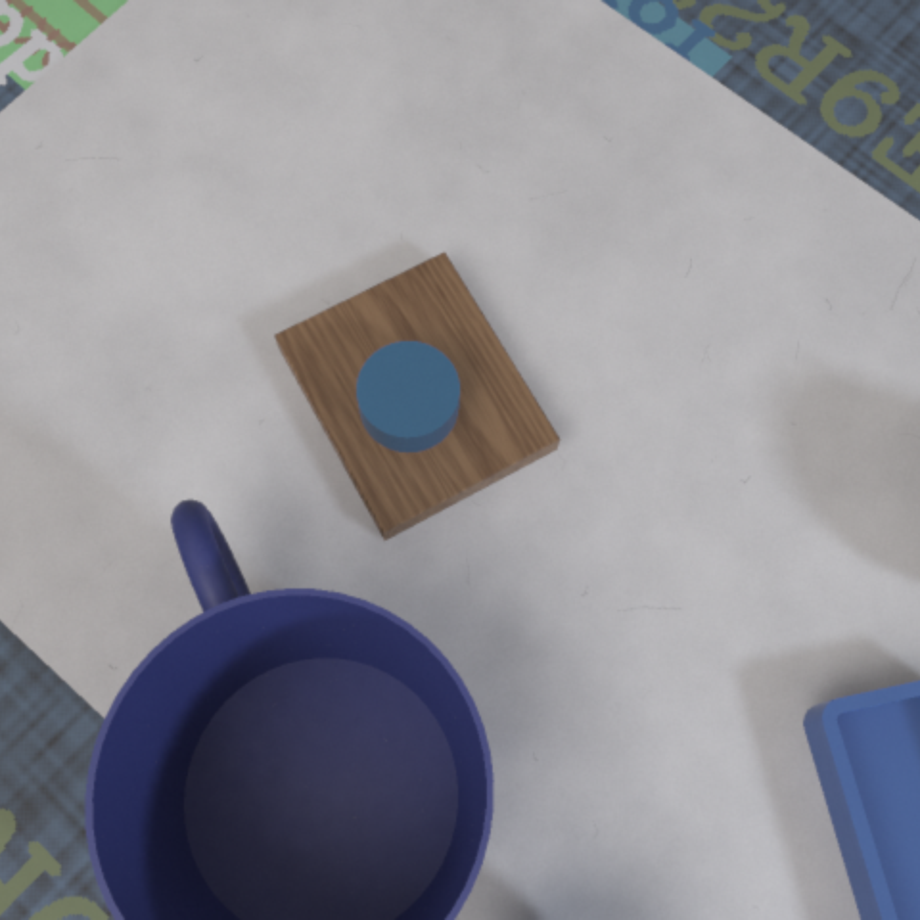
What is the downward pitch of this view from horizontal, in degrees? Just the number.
72

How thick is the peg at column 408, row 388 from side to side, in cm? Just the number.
3.2

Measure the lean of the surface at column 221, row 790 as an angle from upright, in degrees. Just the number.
90

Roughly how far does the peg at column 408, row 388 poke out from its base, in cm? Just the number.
1.5

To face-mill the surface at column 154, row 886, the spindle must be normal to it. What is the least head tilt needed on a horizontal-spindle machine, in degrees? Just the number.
3

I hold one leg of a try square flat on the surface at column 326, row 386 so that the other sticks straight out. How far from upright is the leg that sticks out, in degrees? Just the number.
0

